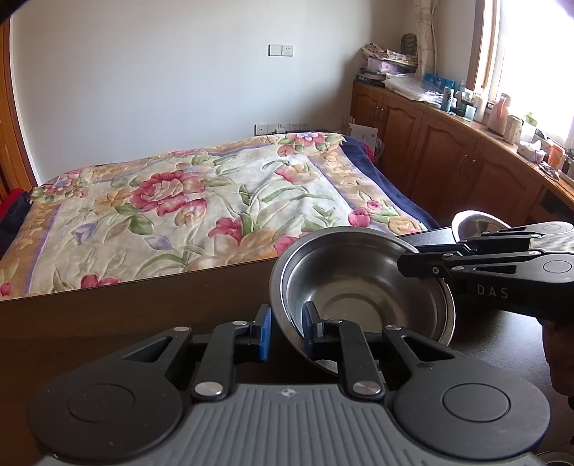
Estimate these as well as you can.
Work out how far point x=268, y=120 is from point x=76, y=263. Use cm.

158.3 cm

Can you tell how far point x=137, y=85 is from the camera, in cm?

124.6 cm

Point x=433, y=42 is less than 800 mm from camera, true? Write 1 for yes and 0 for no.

0

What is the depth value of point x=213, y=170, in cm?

91.5 cm

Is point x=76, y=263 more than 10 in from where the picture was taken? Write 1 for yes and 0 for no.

1

